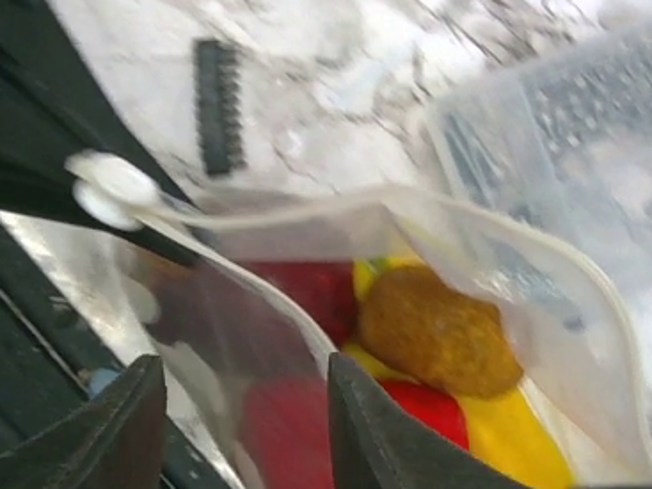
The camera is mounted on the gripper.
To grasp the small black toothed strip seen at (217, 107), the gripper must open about 2.6 cm.
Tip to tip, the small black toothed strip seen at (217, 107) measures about 7.8 cm.
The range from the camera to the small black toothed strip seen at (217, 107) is 39.5 cm.
